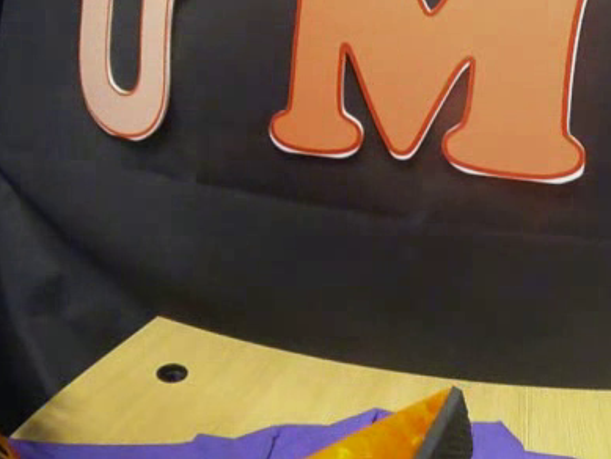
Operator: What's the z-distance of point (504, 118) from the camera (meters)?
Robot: 0.459 meters
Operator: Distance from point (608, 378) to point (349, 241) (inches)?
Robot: 16.9 inches
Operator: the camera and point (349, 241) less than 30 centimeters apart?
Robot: no
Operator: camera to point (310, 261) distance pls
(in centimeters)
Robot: 68.5 centimeters
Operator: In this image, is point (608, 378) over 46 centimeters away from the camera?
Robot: yes
